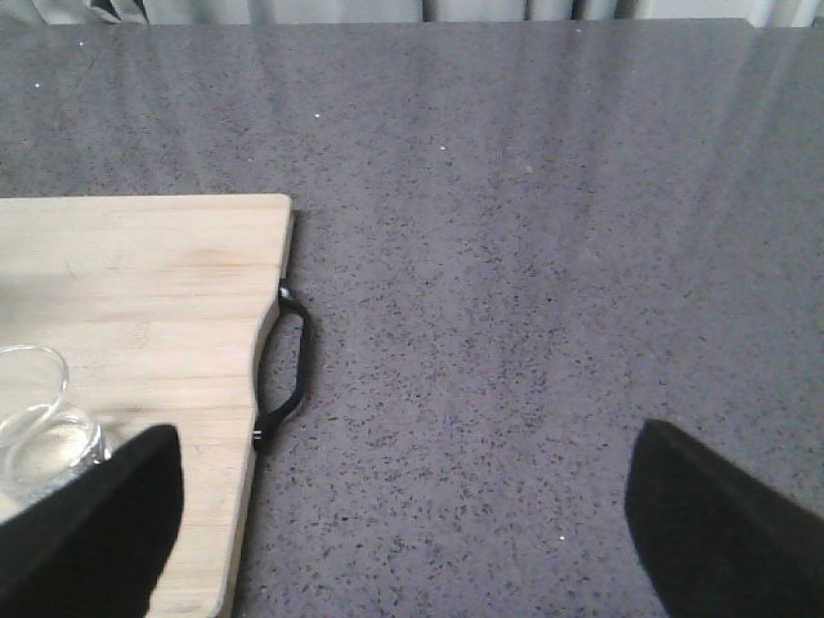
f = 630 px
the black handle at [267, 424] side-to-side offset from the jaws (cm; count right as positive): -7
the black handle at [267, 424] forward offset from the fingertips along the gripper's axis (cm): 17
